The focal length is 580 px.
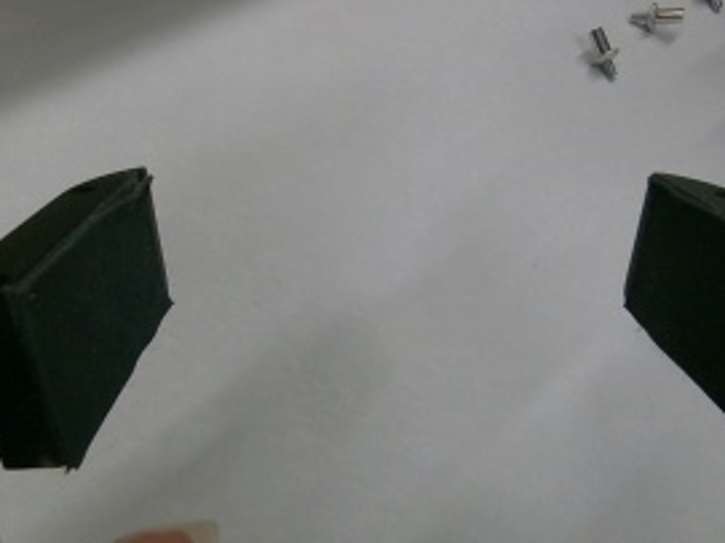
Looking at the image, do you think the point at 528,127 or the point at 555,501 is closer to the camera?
the point at 555,501

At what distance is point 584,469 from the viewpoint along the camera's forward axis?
0.449 feet

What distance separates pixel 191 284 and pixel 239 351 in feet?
0.074

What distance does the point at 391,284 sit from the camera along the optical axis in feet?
0.507

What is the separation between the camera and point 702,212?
0.079 metres

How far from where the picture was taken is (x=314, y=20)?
0.196m

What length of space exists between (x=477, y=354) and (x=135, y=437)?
0.084m

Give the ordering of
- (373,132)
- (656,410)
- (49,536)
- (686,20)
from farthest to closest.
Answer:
(686,20) → (373,132) → (656,410) → (49,536)

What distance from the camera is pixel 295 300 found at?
0.151 metres

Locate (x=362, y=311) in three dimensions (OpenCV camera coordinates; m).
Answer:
(0.000, 0.010, 0.151)

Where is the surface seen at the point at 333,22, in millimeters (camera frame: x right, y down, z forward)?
(-10, -85, 196)

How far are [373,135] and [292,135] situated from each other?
0.024 meters

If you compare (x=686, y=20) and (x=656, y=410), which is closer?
(x=656, y=410)

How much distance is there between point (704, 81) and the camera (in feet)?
0.642

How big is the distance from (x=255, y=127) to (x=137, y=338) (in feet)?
0.334

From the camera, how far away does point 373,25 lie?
19.7cm

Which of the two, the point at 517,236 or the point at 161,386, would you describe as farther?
the point at 517,236

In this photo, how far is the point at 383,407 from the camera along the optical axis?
0.140 meters

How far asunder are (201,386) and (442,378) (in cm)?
5.8

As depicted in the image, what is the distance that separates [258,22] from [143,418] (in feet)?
0.436

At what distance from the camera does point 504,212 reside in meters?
0.167

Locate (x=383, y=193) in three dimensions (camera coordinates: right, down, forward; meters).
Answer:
(0.006, -0.022, 0.167)

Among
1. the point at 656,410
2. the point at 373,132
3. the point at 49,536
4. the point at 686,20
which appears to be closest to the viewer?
the point at 49,536
